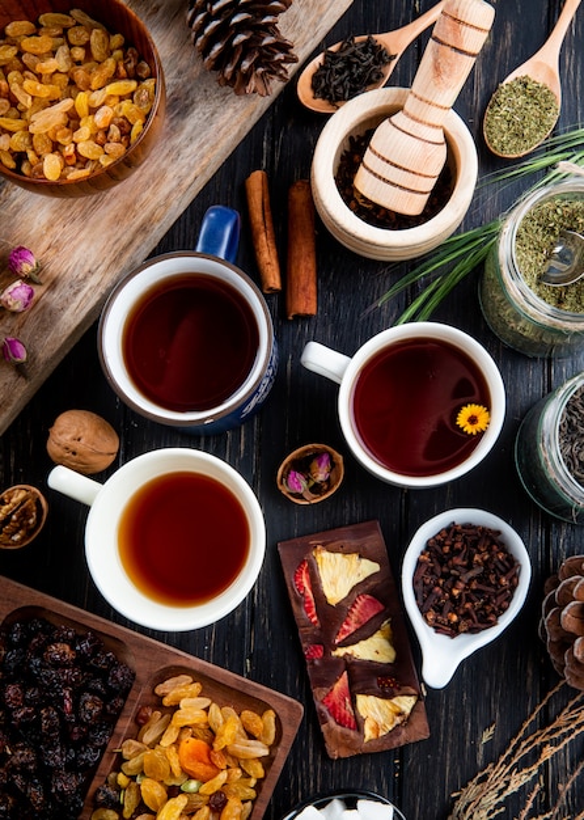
**Question:** open gripper how much for the walnut at (x=83, y=442)? [inches]
**Answer:** Approximately 1.3 inches

**Question:** will need to grip the white ceramic sauce bowl at (x=464, y=643), how wide is it
[inches]
**Answer:** Approximately 2.5 inches

**Question:** Bigger in real life: the white ceramic sauce bowl at (x=464, y=643) or the cinnamon stick at (x=301, y=253)?
**Answer:** The white ceramic sauce bowl

**Question:** Could you tell me the width of the cup of tea at (x=190, y=334)? [inches]
**Answer:** Approximately 3.6 inches

**Question:** What does the cinnamon stick at (x=301, y=253) measure across? [inches]
**Answer:** Approximately 0.6 inches

**Question:** How far back from the lens is the cinnamon stick at (x=301, y=253)? [inches]
**Answer:** Approximately 28.4 inches

